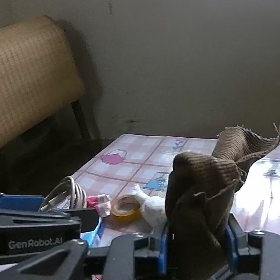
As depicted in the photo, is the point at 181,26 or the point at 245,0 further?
the point at 181,26

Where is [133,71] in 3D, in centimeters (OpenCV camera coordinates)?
(-3.8, -33.5, 135.8)

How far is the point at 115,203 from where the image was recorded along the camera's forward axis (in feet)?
1.727

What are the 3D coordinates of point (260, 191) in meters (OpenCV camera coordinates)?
(0.218, 0.093, 0.467)

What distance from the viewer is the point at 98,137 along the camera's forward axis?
1662 millimetres

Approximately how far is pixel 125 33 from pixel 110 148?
0.750 m

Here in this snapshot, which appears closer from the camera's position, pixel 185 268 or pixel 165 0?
pixel 185 268

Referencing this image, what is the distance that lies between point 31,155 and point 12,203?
139.8 centimetres

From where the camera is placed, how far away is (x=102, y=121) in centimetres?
160.2

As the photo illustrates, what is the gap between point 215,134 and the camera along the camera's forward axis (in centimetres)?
130.1

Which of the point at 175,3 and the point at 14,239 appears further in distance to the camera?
the point at 175,3

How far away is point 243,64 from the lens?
1086 millimetres

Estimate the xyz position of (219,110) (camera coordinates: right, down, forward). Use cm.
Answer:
(36.1, -13.7, 123.9)

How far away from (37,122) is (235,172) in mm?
1170

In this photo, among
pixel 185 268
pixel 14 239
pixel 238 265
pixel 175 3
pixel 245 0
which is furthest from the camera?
pixel 175 3

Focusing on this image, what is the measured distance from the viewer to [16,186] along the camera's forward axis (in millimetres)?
1250

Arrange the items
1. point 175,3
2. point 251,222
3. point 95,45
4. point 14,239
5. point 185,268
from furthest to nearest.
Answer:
point 95,45
point 175,3
point 251,222
point 14,239
point 185,268

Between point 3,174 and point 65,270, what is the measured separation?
4.262 ft

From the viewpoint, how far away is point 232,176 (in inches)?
4.43

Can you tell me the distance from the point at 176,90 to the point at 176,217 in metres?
1.219

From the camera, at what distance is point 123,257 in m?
0.080

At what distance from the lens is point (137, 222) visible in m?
0.483

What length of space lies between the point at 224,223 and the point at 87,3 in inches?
56.23
